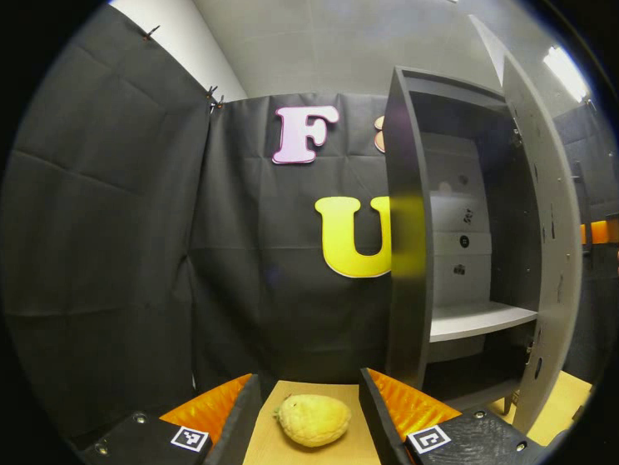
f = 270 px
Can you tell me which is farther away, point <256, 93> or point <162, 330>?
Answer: Point <256, 93>.
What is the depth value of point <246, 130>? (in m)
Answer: ~1.199 m.
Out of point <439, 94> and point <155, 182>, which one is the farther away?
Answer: Point <155, 182>.
